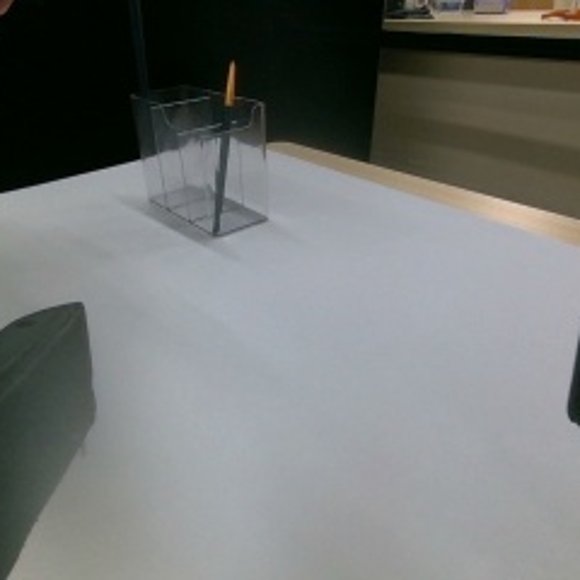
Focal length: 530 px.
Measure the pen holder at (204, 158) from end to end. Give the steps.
True size ≈ 13.2 cm
Edge pixels: (198, 91), (205, 236)
Size in the image = √((205 − 198)² + (236 − 91)²) = 145 px
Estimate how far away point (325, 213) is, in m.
0.477
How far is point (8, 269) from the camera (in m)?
0.409
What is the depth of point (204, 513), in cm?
21.3
